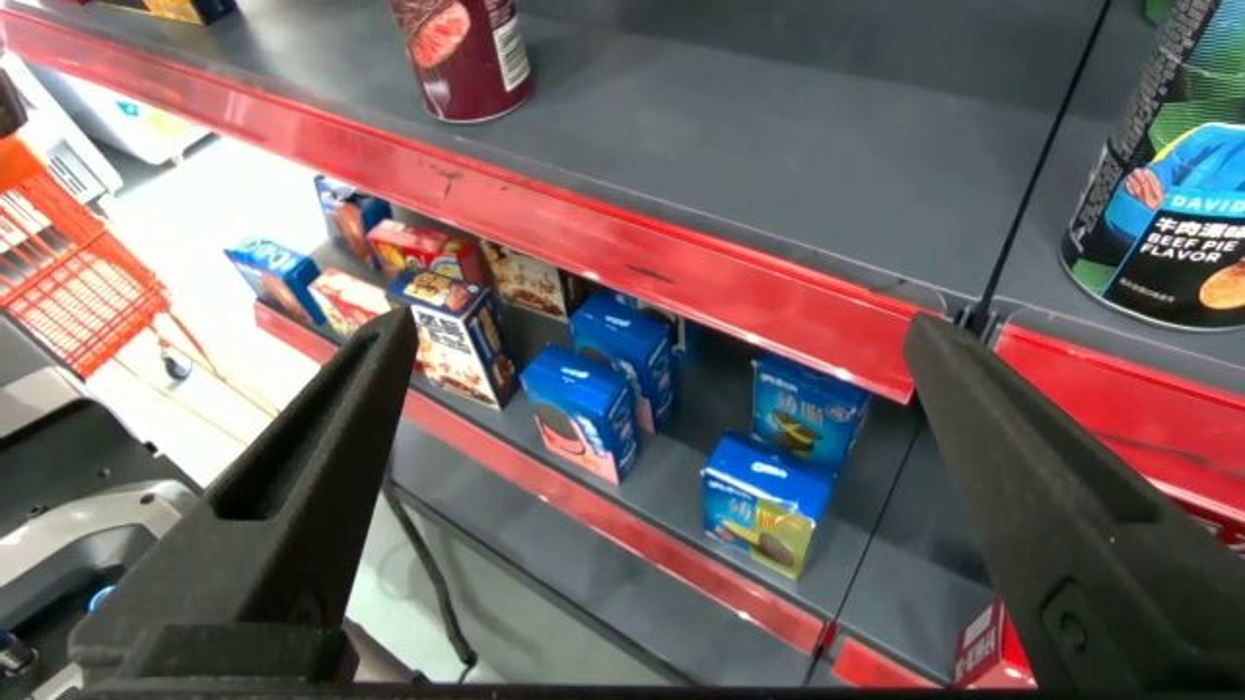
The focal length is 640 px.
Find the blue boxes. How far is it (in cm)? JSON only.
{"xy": [584, 399], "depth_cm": 58.0}
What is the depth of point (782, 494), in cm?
50.9
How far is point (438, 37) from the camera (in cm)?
33.2
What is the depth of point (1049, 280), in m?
0.245
